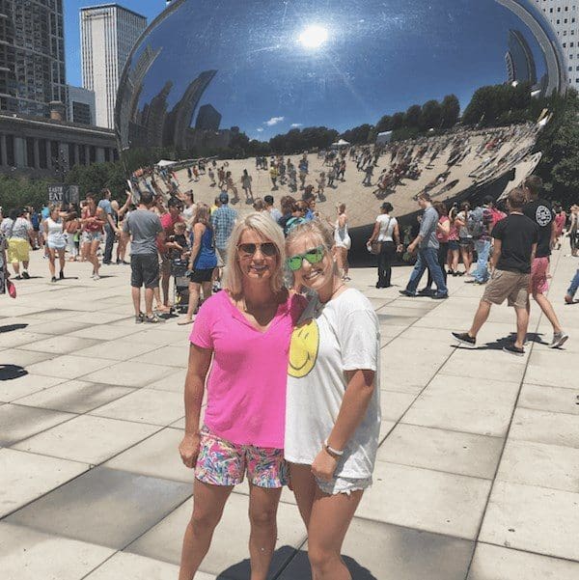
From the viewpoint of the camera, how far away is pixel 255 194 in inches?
471

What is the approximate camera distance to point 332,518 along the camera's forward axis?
7.44 ft

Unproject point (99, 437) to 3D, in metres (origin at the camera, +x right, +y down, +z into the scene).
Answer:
(-1.31, 1.02, 4.59)

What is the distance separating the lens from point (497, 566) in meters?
3.02

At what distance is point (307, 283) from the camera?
7.68 feet

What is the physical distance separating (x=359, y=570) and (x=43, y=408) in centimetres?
317

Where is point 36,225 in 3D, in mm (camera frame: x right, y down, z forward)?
(-11005, -2809, 28938)

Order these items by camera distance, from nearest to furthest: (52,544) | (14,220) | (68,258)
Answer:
(52,544) → (14,220) → (68,258)

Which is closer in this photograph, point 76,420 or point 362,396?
point 362,396

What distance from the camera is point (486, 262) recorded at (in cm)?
1230

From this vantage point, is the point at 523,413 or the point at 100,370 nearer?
the point at 523,413

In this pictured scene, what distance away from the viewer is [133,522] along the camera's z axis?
11.2 ft

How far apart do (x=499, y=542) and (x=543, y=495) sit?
648 millimetres

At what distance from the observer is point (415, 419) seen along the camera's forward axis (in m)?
4.94

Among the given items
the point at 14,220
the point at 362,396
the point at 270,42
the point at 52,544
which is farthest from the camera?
the point at 14,220

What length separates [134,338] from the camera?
7805mm

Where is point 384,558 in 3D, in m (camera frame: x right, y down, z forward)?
(0.44, 1.24, 3.09)

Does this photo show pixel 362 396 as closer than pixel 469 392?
Yes

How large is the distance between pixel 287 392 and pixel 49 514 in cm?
187

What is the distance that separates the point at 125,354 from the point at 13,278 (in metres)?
8.10

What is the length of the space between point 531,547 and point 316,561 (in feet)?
4.62

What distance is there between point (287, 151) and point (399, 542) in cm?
897

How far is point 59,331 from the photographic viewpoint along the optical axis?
323 inches
